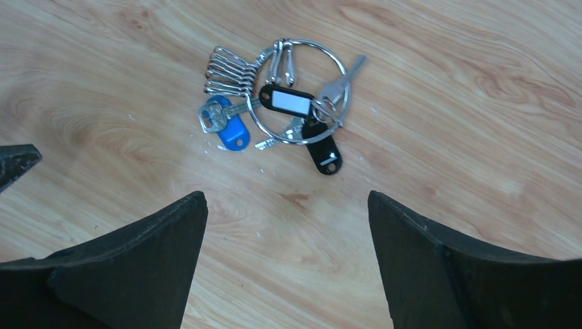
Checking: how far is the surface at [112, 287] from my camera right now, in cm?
7 centimetres, roughly.
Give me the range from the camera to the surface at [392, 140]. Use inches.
10 inches from the camera.
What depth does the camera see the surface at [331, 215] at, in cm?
About 25 centimetres from the camera.
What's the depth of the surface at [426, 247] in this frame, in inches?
It's about 3 inches away.
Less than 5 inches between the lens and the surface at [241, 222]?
no
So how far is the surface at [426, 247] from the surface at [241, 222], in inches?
The distance is about 7 inches.
